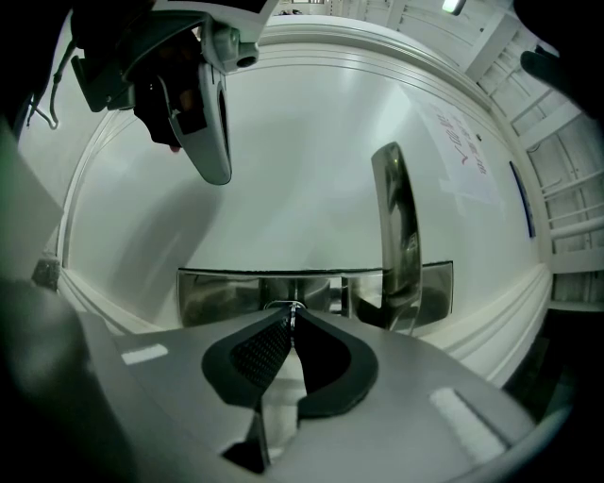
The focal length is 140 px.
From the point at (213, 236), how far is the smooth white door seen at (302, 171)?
12.0 cm.
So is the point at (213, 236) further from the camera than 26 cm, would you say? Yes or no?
No.
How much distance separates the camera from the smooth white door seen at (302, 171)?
15.0 cm.
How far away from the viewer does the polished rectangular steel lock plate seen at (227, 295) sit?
12.4 cm.
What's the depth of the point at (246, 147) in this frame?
15.7 cm.
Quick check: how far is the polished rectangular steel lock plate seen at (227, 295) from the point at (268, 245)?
6.4 cm.
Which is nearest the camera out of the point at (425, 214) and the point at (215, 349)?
The point at (215, 349).
